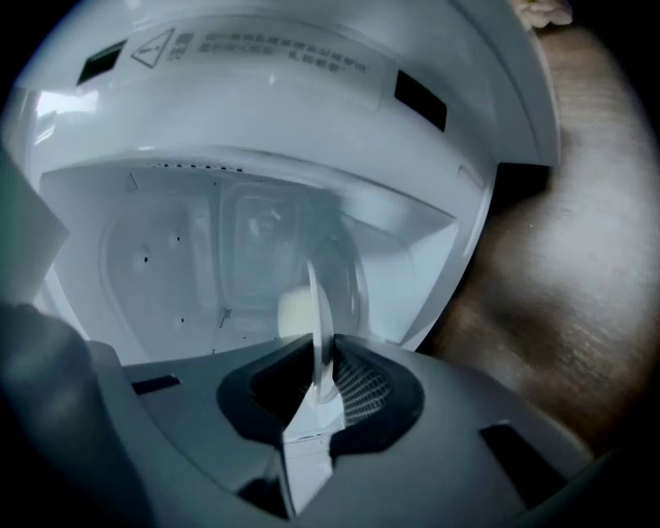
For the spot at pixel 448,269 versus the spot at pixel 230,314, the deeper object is the spot at pixel 230,314.
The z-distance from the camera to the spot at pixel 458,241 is 6.0 centimeters.
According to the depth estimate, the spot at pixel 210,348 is 21.7 centimeters from the camera.
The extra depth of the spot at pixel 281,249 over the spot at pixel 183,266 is 13.6 centimeters.
